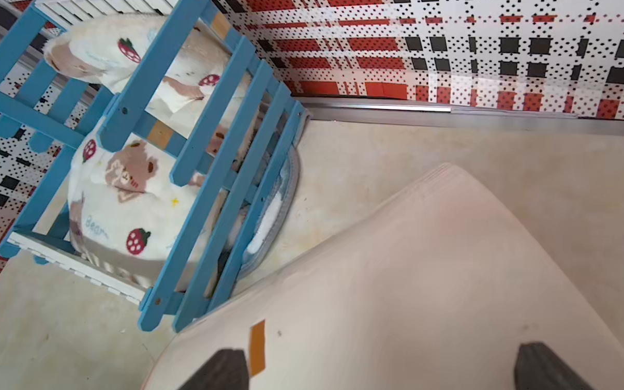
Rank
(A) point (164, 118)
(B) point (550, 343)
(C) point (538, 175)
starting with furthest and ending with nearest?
(A) point (164, 118) > (C) point (538, 175) > (B) point (550, 343)

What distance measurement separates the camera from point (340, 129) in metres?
0.484

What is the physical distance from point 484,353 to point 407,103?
0.412m

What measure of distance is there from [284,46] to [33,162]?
56.6 cm

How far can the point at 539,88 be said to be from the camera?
14.25 inches

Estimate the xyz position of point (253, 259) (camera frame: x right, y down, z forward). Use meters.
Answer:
(-0.066, 0.073, 0.454)

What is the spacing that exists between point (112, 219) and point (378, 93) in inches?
14.74

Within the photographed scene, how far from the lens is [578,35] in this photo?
288 millimetres

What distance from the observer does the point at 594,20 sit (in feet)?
0.885

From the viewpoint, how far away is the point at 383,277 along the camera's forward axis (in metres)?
0.129

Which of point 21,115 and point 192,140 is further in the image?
point 21,115

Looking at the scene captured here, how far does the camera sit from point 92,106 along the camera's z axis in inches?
22.70

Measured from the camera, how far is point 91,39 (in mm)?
434

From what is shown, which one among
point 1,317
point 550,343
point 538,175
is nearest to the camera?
point 550,343

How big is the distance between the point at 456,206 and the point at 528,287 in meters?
0.039

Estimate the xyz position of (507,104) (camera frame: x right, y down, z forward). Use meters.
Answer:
(0.243, -0.105, 0.391)

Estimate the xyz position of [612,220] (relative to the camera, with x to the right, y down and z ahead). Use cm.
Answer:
(28.7, 2.3, 28.7)

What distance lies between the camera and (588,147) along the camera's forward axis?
31.9cm

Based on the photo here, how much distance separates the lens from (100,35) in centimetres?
42.0

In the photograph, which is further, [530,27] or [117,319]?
[117,319]

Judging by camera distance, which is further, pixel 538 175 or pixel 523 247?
pixel 538 175

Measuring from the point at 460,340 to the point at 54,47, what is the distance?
57.3cm

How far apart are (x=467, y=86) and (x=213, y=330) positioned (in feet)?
1.268
